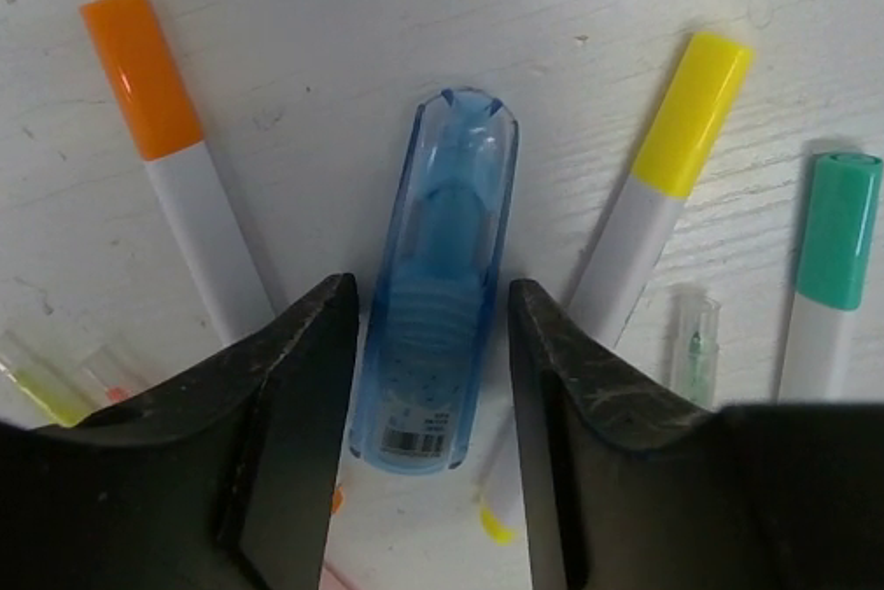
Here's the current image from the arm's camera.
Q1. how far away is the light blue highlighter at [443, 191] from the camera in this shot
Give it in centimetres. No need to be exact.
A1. 13 cm

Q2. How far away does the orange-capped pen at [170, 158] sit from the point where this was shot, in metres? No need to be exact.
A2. 0.13 m

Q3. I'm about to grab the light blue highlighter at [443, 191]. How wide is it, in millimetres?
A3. 24 mm

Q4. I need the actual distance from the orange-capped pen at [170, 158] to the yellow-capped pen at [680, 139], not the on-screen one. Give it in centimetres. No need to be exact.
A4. 10 cm

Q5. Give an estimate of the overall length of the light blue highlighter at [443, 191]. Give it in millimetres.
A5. 84 mm

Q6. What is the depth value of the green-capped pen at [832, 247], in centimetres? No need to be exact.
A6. 14 cm

